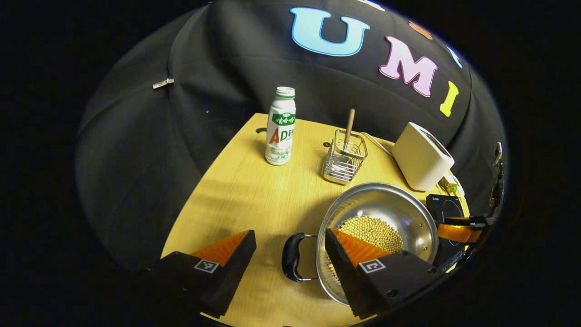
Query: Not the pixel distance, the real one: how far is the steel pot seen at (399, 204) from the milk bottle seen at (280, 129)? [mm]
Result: Best guess: 317 millimetres.
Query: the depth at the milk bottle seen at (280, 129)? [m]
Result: Looks like 0.281 metres.
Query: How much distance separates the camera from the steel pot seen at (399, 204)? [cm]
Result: The depth is 25.3 centimetres.
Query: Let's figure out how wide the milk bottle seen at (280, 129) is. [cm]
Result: About 5.5 centimetres.
